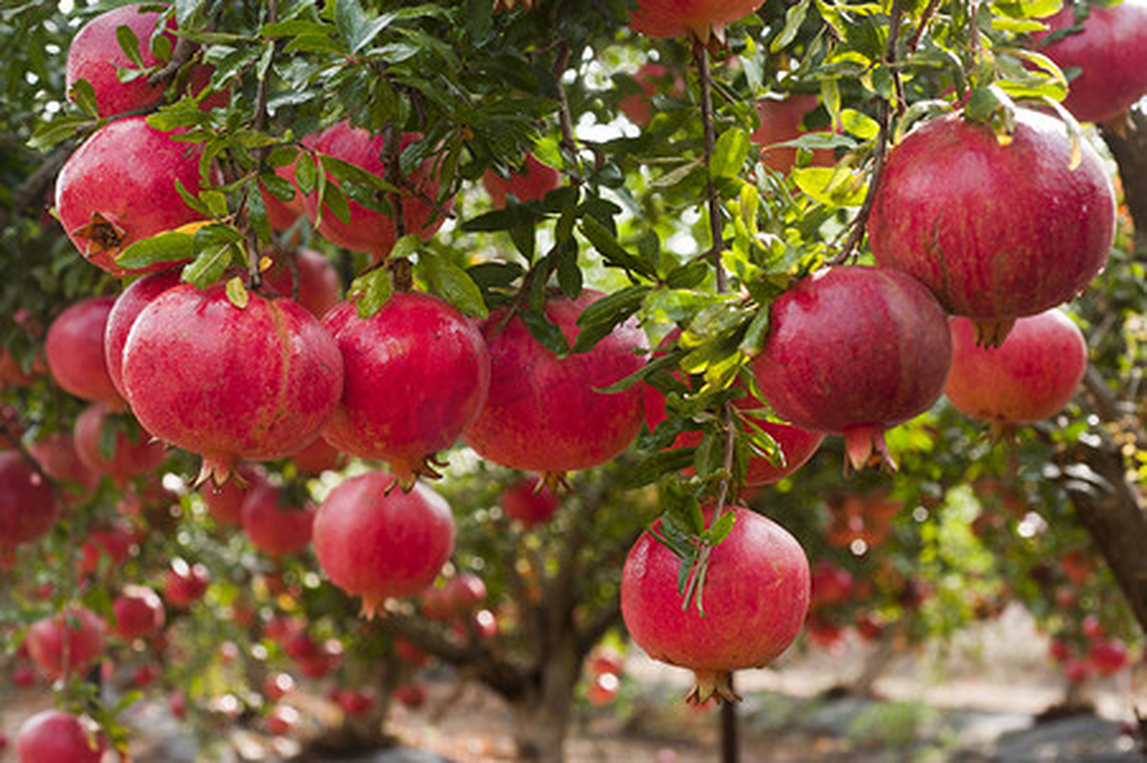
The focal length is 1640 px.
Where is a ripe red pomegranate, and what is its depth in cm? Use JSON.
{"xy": [995, 217], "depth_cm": 70.5}
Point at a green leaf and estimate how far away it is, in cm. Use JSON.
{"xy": [158, 250], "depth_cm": 77.5}
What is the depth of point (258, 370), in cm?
74.5
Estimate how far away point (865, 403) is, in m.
0.721
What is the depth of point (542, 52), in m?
0.964
